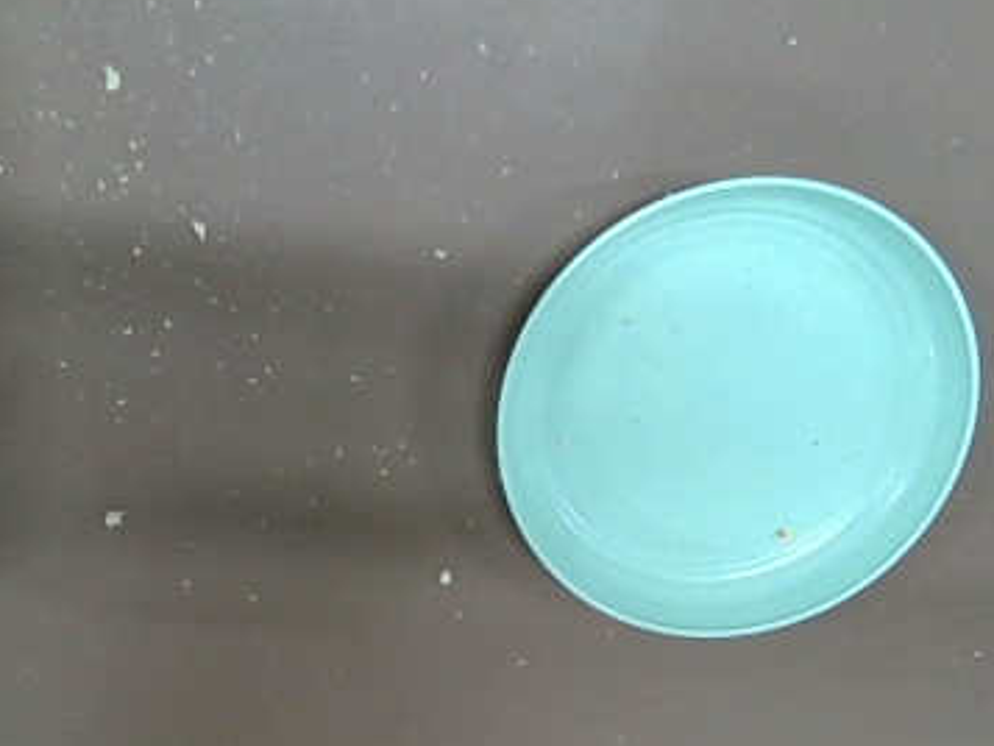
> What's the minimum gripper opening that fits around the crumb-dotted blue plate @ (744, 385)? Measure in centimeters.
20.2
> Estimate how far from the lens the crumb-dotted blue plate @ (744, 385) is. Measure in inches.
18.1
